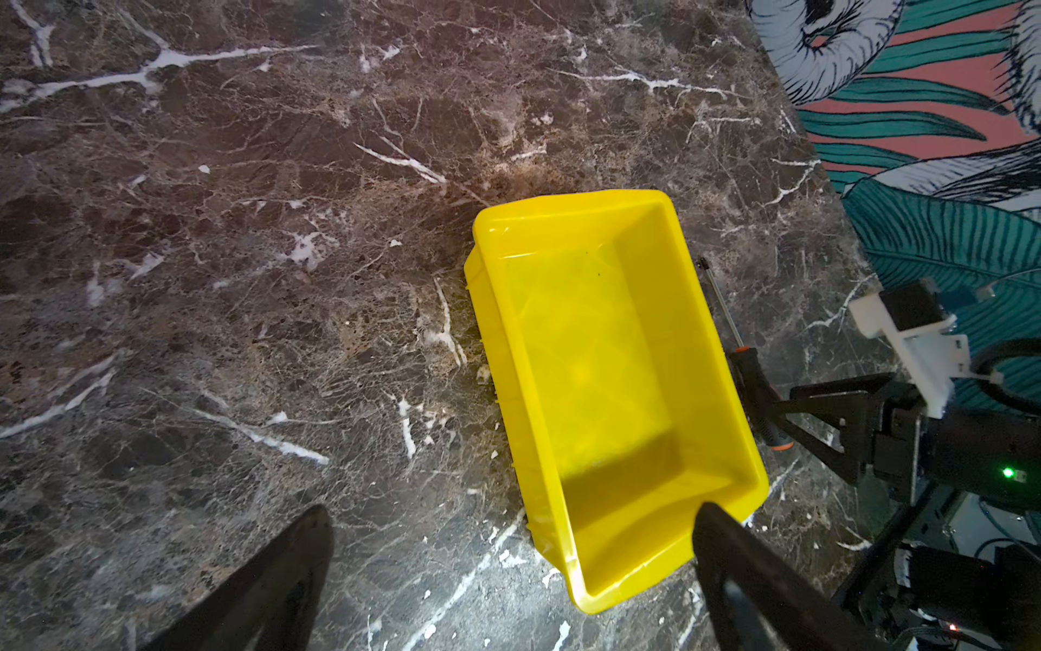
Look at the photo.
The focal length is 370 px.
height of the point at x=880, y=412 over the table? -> Its height is 13.1cm.
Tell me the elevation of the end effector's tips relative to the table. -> The tips are 19.4cm up.
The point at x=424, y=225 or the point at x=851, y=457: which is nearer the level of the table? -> It's the point at x=424, y=225.
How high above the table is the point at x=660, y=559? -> It's 7.9cm up.
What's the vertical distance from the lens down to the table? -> The camera is at 29.2cm.
